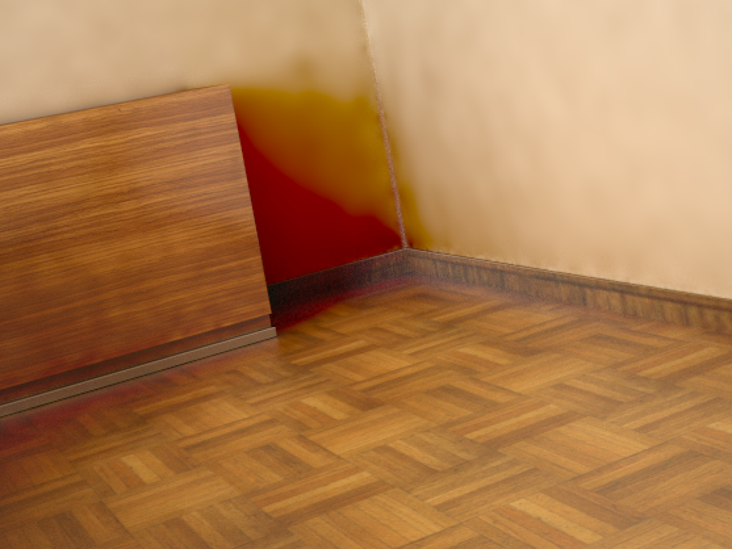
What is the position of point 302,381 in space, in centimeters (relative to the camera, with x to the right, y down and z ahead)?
(-19, 31, 352)

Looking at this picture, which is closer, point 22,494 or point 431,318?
point 22,494

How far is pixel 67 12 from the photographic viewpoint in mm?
4088

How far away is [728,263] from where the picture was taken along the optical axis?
3.17 metres

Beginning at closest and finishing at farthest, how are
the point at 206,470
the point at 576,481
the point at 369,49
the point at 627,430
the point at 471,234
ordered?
1. the point at 576,481
2. the point at 627,430
3. the point at 206,470
4. the point at 471,234
5. the point at 369,49

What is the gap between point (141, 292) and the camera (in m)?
3.87

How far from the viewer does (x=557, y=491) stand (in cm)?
243

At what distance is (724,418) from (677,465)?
10.5 inches

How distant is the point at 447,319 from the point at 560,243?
451mm

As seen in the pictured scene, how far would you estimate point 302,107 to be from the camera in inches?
179

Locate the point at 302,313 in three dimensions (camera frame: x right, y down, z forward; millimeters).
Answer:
(-236, 140, 4405)

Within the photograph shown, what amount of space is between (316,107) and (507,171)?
37.0 inches

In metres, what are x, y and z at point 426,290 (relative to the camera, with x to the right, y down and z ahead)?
(0.22, 0.06, 4.41)

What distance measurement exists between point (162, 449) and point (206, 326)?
2.96 ft

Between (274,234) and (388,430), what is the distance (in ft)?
5.62

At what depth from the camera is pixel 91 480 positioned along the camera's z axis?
299 centimetres

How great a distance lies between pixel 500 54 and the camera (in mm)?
3850

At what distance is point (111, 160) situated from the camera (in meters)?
3.78

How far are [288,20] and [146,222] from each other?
43.9 inches

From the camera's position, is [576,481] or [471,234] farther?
[471,234]

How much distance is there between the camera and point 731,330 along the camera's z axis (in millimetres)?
3231

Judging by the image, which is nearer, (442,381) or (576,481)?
(576,481)

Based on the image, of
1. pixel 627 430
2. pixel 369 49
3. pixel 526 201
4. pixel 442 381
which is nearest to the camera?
pixel 627 430
